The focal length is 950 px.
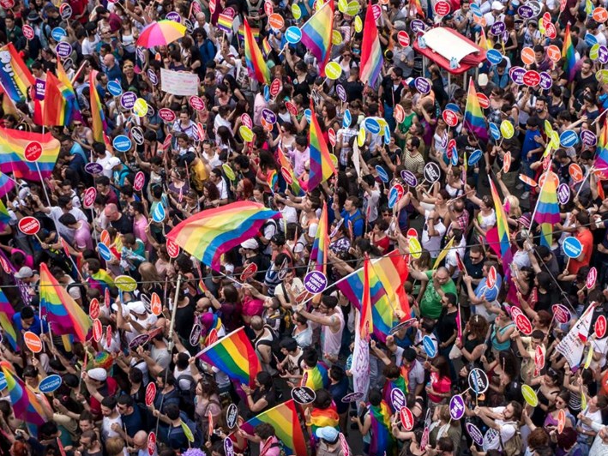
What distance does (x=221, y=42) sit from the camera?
1546cm

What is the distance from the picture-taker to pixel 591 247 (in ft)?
35.6

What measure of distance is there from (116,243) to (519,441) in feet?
16.8

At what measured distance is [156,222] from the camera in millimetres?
12098

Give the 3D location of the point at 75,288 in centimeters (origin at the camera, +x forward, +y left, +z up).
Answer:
(1049, 247, -66)

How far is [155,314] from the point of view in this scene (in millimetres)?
9956

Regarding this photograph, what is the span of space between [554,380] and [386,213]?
3155 millimetres

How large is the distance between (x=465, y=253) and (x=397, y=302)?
1.61 meters

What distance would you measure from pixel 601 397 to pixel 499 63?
7.41 m

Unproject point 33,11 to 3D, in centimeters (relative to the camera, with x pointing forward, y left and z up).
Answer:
(1736, 481, 385)

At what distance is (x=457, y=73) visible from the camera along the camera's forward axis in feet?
45.7

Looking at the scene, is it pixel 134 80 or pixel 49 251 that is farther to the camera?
pixel 134 80

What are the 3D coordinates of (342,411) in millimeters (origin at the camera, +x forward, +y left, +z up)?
(9631, -392, -1873)

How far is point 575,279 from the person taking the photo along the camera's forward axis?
35.6 ft

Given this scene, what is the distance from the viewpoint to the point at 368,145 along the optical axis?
514 inches

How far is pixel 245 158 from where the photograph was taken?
12.7 metres

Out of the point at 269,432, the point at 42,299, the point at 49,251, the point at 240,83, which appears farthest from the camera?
the point at 240,83

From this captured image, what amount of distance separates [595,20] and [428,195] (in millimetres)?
5131

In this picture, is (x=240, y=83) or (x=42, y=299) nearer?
(x=42, y=299)

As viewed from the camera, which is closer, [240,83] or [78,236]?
[78,236]

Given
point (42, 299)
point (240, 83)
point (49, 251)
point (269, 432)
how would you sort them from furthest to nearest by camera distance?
point (240, 83), point (49, 251), point (42, 299), point (269, 432)

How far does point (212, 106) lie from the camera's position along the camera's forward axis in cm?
1440

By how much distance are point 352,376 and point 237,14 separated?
8456 millimetres
